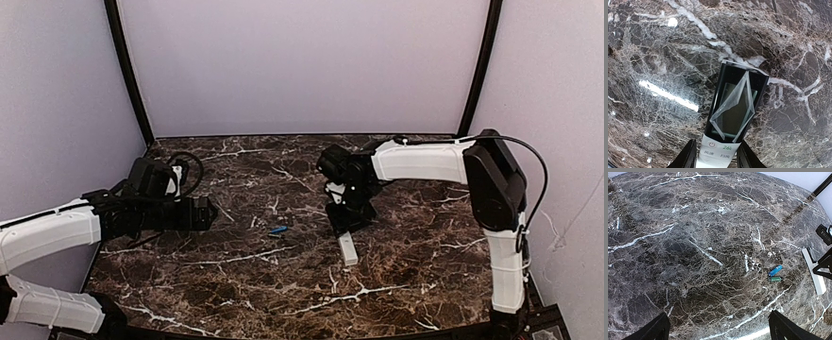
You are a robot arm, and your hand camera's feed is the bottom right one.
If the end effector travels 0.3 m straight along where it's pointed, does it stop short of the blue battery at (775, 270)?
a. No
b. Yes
a.

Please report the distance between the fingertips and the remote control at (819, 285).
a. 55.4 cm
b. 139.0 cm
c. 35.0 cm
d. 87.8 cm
c.

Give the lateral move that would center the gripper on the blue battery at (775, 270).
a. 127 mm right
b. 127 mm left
a.

